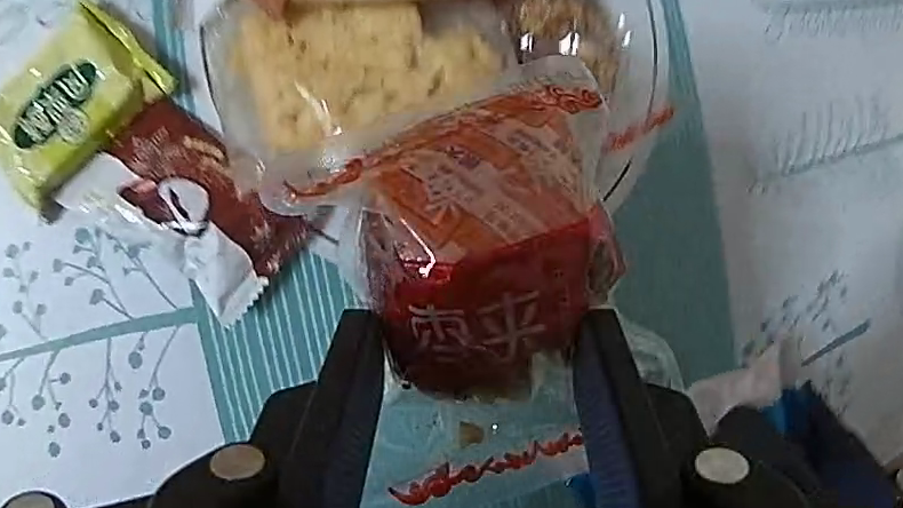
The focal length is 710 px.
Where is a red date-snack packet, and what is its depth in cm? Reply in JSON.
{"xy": [487, 239], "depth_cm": 11.2}
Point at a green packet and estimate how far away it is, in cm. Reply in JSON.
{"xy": [94, 74], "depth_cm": 21.4}
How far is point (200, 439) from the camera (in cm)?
23.0
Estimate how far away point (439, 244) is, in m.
0.111
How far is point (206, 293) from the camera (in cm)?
22.7
